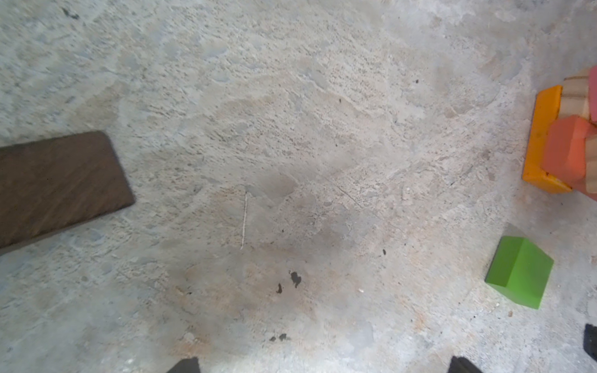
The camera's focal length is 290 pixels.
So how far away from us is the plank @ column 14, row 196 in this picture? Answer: It's about 0.106 m away.
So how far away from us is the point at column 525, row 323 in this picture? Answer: It's about 0.169 m away.
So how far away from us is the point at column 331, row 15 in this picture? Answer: It's about 0.153 m away.
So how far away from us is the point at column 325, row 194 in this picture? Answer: It's about 0.145 m away.
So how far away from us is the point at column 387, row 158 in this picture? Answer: It's about 0.154 m away.
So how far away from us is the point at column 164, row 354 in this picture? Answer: It's about 0.123 m away.
